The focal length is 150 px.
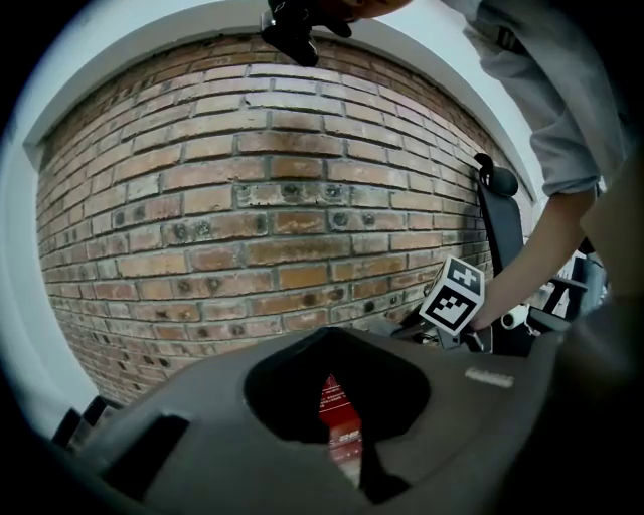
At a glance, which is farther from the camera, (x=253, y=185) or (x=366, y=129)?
(x=366, y=129)

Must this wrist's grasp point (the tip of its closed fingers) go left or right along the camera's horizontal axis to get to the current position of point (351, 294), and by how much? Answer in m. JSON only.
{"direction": "right", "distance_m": 0.061}

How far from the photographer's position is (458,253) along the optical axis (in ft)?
1.668

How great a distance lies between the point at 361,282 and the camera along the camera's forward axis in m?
0.388

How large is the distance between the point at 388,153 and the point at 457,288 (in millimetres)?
374

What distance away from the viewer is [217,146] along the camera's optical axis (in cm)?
23.8

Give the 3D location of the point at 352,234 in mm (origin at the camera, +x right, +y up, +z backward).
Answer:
(66, 50, -360)

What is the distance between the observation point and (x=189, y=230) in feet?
0.828

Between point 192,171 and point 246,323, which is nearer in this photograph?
point 192,171

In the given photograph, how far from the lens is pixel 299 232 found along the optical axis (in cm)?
32.1

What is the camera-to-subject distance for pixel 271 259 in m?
0.312

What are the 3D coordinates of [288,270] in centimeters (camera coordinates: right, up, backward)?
(-8.1, -3.2, -32.7)

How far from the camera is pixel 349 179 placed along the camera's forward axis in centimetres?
33.2

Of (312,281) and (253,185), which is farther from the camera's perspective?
(312,281)

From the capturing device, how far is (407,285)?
440mm

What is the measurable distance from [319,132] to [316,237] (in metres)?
0.247

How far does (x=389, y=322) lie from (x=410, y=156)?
456 mm

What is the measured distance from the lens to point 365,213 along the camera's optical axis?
0.358 meters

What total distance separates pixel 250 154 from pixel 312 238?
226mm

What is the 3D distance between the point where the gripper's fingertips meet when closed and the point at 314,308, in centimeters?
26.5

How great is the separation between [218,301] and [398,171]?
561 millimetres

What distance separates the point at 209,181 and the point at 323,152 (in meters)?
0.252

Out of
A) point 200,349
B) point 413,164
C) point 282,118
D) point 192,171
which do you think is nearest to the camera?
point 192,171

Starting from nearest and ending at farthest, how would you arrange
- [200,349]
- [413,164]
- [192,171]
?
[192,171], [200,349], [413,164]

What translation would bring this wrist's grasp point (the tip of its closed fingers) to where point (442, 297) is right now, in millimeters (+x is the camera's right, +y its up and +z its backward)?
(143, -1, -55)

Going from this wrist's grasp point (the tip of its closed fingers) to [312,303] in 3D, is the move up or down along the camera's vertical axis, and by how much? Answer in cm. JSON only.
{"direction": "down", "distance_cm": 6.3}

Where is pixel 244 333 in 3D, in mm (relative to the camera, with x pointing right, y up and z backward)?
(-198, -191, -321)
